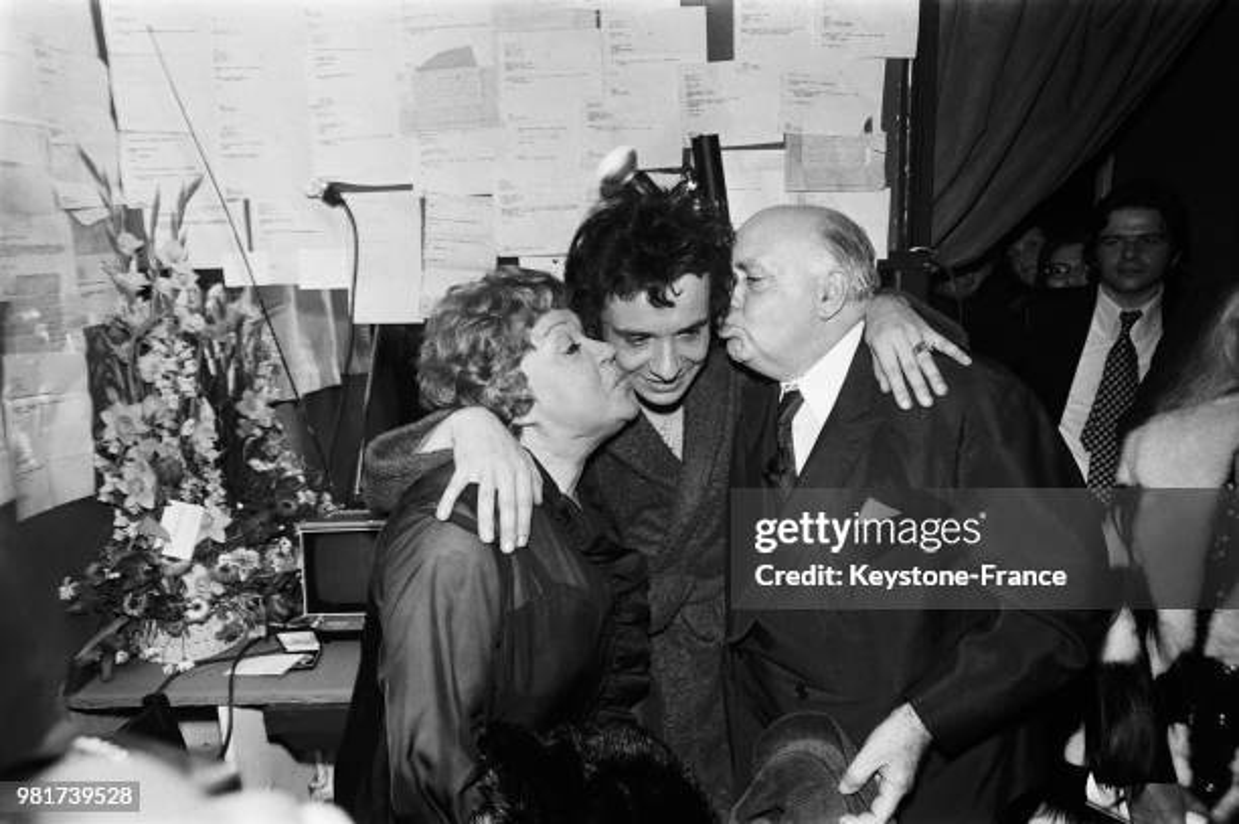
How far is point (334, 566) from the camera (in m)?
1.945
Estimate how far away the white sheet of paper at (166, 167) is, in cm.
212.3
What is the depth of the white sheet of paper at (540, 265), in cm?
217.0
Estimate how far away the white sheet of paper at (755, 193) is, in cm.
215.2
